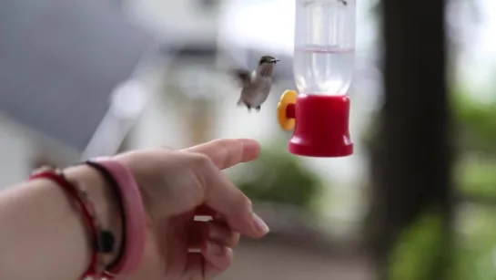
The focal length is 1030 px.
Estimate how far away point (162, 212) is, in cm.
59.2
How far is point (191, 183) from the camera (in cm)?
58.0
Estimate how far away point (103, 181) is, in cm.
55.4
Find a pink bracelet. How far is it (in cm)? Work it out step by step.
Location: (130, 215)
Edge pixels: (119, 162), (137, 268)
Size in the image = √((137 - 119)² + (268 - 162)²) = 108 px
Real size ≈ 5.8 cm
Depth = focal length × real size / size in the image = 1030 × 5.8 / 108 = 55.3 cm
